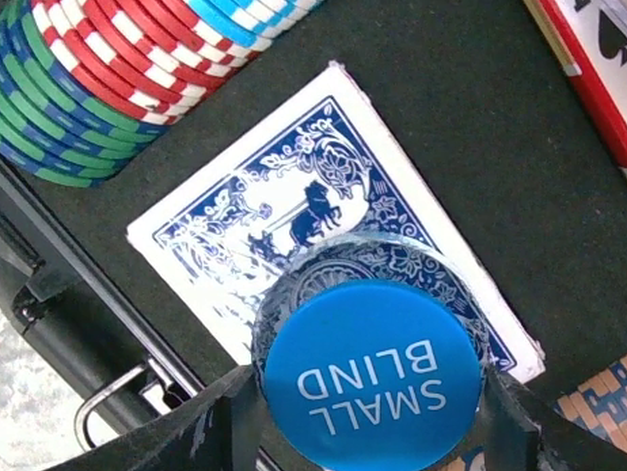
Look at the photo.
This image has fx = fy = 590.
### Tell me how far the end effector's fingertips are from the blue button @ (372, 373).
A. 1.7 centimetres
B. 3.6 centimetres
A

